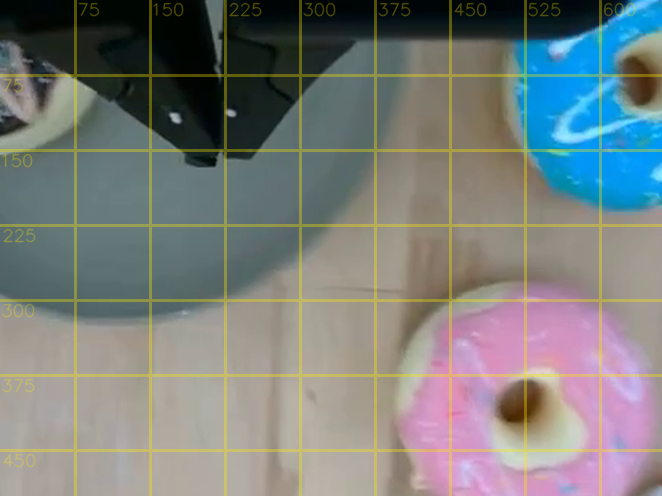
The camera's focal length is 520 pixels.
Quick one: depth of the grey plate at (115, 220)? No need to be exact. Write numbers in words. One hundred eighty-four millimetres
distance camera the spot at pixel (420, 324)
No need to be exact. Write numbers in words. One hundred ninety-six millimetres
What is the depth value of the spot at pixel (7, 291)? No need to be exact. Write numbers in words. One hundred eighty-eight millimetres
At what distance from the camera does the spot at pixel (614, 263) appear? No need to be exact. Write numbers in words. One hundred ninety-seven millimetres
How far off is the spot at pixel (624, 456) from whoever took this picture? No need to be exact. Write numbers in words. One hundred seventy-five millimetres
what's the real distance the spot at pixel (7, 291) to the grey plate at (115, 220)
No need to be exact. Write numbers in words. Fifty-three millimetres
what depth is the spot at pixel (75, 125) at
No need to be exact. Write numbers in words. One hundred seventy-nine millimetres
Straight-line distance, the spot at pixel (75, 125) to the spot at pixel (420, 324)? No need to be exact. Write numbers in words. One hundred forty-six millimetres
